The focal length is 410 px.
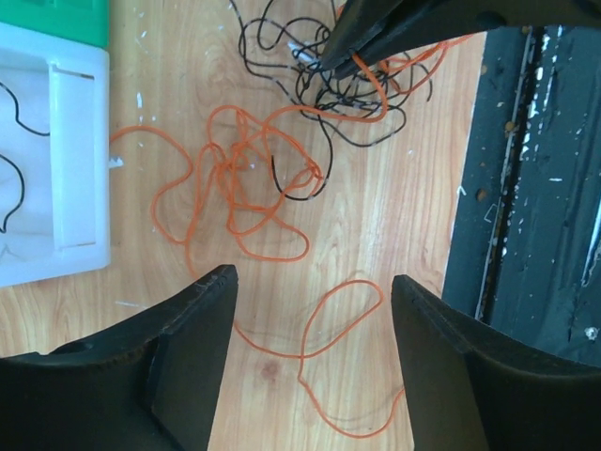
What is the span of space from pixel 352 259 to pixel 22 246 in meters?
0.195

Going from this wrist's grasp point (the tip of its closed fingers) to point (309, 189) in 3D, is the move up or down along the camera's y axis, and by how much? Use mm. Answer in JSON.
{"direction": "up", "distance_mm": 44}

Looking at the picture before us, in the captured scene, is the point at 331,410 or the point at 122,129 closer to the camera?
the point at 122,129

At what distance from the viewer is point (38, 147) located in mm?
249

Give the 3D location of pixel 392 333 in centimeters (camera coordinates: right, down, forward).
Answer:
(6.6, 7.7, 28.6)

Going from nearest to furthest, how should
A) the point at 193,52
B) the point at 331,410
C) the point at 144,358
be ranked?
the point at 144,358
the point at 193,52
the point at 331,410

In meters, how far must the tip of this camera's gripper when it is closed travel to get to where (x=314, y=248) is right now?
0.124

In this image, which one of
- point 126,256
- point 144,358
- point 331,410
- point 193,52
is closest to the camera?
point 144,358

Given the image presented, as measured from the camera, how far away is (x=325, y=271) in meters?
0.276

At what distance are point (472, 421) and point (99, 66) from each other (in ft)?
0.759

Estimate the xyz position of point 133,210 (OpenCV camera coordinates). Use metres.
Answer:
(-0.106, -0.009, 0.263)

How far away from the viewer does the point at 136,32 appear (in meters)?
0.244

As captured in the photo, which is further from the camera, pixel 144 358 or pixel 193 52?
pixel 193 52

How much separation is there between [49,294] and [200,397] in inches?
8.34

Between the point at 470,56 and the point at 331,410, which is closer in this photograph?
the point at 470,56

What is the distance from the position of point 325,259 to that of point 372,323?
5.8 centimetres

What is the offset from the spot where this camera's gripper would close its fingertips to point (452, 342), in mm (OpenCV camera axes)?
(27, 5, -65)

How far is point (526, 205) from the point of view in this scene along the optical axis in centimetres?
27.4

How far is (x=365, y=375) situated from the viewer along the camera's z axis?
0.956 feet

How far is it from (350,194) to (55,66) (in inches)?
6.94

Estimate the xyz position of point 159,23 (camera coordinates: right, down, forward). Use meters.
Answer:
(-0.084, -0.120, 0.244)

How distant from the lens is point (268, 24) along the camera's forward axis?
24.7cm

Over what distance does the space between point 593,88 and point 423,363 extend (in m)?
0.259

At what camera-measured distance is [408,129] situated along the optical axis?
0.261m

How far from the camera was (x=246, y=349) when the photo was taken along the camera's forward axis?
0.284 m

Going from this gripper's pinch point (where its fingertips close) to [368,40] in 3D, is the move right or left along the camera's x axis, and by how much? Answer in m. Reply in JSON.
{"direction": "right", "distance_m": 0.020}

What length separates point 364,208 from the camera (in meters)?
0.269
